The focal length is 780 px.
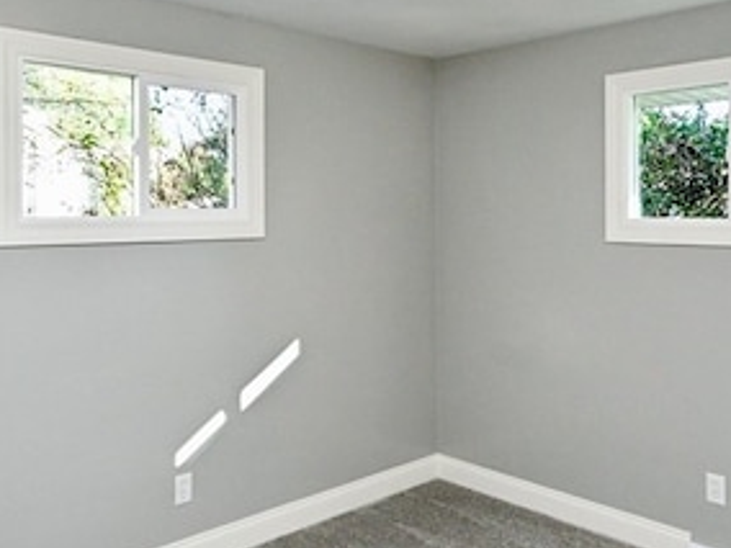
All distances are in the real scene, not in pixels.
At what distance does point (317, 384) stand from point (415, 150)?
1390 millimetres

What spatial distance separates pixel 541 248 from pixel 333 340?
1.15 metres

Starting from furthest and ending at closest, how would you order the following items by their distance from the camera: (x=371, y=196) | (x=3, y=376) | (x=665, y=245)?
(x=371, y=196) > (x=665, y=245) > (x=3, y=376)

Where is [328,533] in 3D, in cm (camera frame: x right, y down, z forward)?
(-17, 124, 374)

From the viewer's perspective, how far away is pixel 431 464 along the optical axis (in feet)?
14.6

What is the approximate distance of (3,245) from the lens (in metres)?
2.83

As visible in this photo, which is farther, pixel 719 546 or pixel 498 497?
pixel 498 497

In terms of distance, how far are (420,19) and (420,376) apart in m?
1.98

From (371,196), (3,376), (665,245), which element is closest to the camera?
(3,376)

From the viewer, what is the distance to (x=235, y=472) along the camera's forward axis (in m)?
3.57

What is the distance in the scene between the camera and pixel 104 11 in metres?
3.05

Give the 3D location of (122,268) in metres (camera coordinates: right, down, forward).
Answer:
(-0.98, -0.02, 3.17)

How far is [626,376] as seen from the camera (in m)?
3.60

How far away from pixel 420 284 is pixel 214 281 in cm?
133

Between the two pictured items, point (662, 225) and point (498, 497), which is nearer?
point (662, 225)

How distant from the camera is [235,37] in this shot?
3450 mm

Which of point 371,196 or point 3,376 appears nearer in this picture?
point 3,376

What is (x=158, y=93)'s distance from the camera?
3.28 metres

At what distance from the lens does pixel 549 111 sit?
3812 mm

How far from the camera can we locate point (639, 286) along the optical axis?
11.6 feet

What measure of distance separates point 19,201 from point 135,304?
0.61 metres

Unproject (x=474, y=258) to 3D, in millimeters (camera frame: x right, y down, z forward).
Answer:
(602, -87, 4221)

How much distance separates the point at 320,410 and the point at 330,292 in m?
0.59
